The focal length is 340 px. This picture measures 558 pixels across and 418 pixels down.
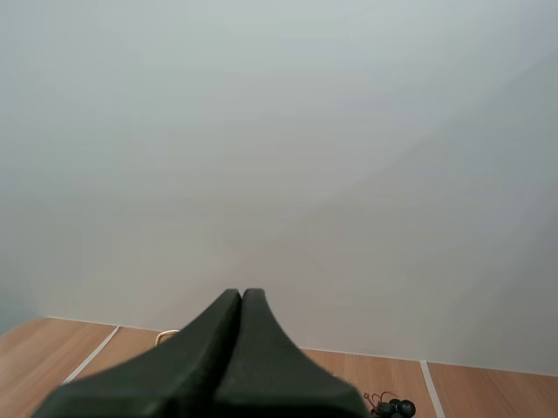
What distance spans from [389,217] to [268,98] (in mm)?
267

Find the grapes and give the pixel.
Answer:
(396, 406)

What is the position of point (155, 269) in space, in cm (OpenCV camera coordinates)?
(-24.4, 11.1, 65.4)

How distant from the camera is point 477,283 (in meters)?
0.556

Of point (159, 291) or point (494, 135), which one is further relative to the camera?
point (159, 291)

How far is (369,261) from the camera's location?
57.5 centimetres

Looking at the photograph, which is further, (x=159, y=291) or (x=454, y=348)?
(x=159, y=291)

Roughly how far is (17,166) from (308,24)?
1.902 feet

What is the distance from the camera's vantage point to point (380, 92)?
48.3 centimetres

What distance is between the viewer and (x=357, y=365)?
0.611 m

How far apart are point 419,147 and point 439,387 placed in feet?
1.312

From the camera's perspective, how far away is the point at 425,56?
458 mm

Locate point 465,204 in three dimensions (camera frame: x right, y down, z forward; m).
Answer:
(0.283, -0.013, 0.517)

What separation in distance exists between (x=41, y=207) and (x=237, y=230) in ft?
1.289

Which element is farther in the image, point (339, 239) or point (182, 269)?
point (182, 269)

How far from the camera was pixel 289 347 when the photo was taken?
7.4cm

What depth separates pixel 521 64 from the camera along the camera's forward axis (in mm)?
444

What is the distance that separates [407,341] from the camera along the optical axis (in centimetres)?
61.3
